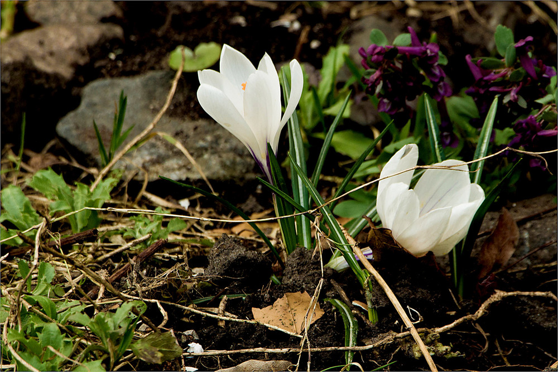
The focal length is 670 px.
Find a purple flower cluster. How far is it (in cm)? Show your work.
Position in the image: (404, 73)
Endpoints: (362, 78), (444, 72)
Span in pixels = √((444 - 362)² + (78 - 72)²) = 82 px
True span ≈ 4.4 cm
Distance from the camera = focal length · true span / span in pixels = 670 · 4.4 / 82 = 36.0 cm
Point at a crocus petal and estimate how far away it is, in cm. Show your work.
Position in the image: (259, 109)
Endpoints: (257, 71), (264, 162)
Span in pixels = √((264 - 257)² + (162 - 71)²) = 91 px
True span ≈ 4.2 cm
Distance from the camera = focal length · true span / span in pixels = 670 · 4.2 / 91 = 30.9 cm
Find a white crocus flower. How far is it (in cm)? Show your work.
Position in the image: (249, 101)
Endpoints: (221, 52), (270, 179)
Span in pixels = √((270 - 221)² + (179 - 52)²) = 136 px
True span ≈ 6.3 cm
Distance from the camera = focal length · true span / span in pixels = 670 · 6.3 / 136 = 31.0 cm
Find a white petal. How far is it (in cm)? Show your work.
Position in the image: (292, 97)
Endpoints: (276, 149), (297, 61)
Span in pixels = √((297 - 276)² + (149 - 61)²) = 90 px
True span ≈ 4.1 cm
Distance from the camera = focal length · true span / span in pixels = 670 · 4.1 / 90 = 30.5 cm
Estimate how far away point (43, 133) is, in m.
0.50
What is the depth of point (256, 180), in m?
0.45
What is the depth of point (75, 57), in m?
0.53
